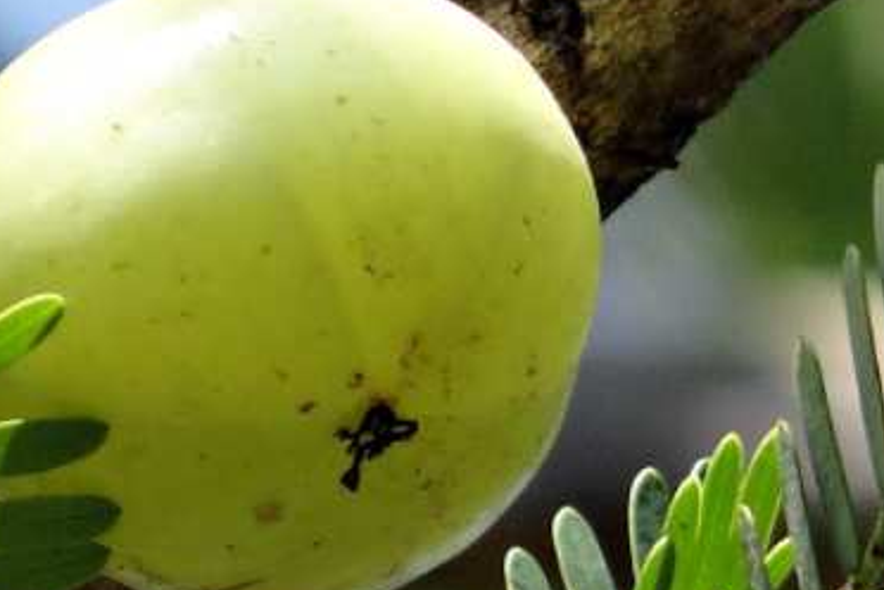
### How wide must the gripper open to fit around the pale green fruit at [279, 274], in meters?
0.031 m.

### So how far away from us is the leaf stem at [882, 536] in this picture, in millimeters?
185 mm.

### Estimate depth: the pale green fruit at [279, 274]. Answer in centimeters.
16.8 cm.

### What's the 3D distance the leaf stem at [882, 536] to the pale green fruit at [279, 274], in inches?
1.4 in.

